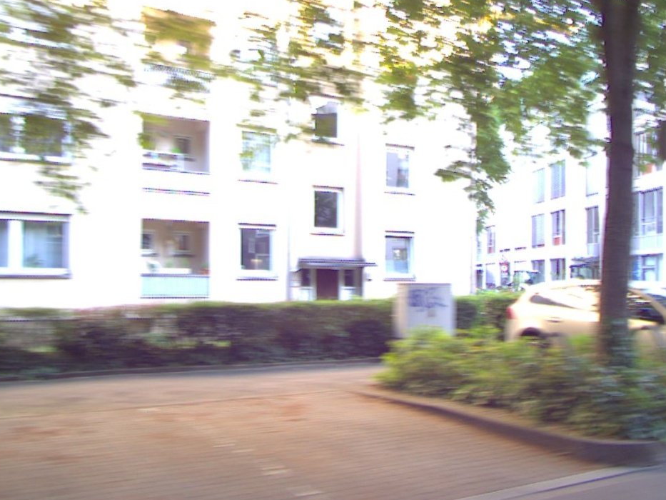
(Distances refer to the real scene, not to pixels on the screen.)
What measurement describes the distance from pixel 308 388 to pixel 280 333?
3.28m

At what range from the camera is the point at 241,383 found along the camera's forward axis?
371 inches

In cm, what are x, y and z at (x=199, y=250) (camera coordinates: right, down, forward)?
(-402, 1, 2107)

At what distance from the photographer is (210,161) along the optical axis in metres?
20.1

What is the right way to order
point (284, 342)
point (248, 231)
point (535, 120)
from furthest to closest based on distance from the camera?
point (248, 231) > point (535, 120) > point (284, 342)

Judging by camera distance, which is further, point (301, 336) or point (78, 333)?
point (301, 336)

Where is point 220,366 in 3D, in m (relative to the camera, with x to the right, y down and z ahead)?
(-1.75, 1.75, 10.85)

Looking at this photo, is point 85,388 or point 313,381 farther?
point 313,381

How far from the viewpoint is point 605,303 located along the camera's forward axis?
23.6 ft

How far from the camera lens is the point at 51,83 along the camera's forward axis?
306 inches

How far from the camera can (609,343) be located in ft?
23.6

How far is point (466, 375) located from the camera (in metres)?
8.74

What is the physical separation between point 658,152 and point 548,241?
4303 centimetres

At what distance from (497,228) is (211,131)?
41981 millimetres

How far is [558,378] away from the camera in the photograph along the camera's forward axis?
279 inches

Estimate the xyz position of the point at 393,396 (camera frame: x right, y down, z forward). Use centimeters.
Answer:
(74, 172, 859)

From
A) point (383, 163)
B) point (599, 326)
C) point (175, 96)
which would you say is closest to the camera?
point (599, 326)

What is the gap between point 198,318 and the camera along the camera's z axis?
11339mm

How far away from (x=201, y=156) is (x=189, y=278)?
3803mm

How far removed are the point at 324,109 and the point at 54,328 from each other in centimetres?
538

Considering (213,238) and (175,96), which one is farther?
(213,238)

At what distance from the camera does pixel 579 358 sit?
7298mm

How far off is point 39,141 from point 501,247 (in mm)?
52366
